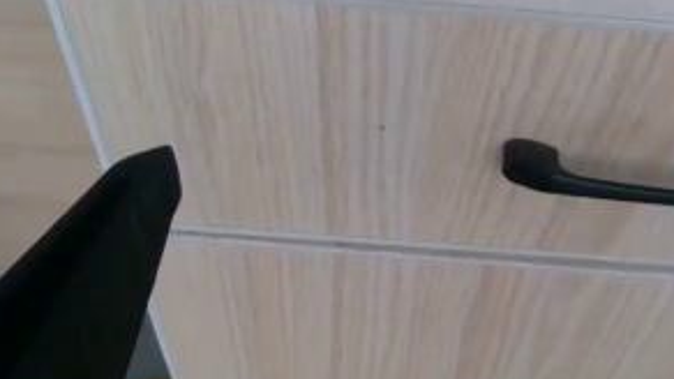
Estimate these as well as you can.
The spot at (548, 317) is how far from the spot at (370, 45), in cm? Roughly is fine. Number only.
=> 18
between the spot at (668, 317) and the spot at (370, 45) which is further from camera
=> spot at (668, 317)
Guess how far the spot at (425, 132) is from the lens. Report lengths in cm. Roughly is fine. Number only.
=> 30
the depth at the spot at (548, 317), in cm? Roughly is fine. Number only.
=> 37
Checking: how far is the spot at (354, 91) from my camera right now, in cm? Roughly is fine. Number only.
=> 29
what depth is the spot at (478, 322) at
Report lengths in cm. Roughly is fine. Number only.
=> 38
